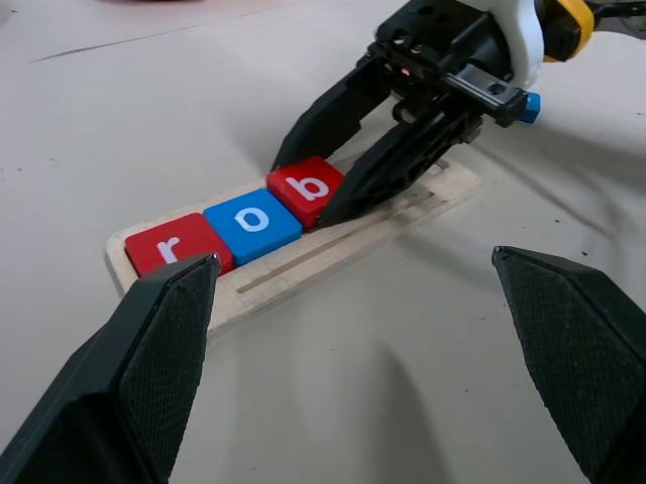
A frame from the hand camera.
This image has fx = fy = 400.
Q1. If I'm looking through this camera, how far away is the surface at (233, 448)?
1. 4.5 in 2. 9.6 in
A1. 1. 4.5 in

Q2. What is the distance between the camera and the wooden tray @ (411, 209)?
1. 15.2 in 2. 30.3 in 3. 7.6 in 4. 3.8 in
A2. 3. 7.6 in

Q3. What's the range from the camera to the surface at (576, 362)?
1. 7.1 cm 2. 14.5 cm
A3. 1. 7.1 cm

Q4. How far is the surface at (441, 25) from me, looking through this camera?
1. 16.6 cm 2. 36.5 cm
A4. 1. 16.6 cm

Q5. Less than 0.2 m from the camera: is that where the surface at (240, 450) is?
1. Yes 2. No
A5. 1. Yes

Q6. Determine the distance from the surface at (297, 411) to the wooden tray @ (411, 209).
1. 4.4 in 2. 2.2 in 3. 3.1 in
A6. 1. 4.4 in

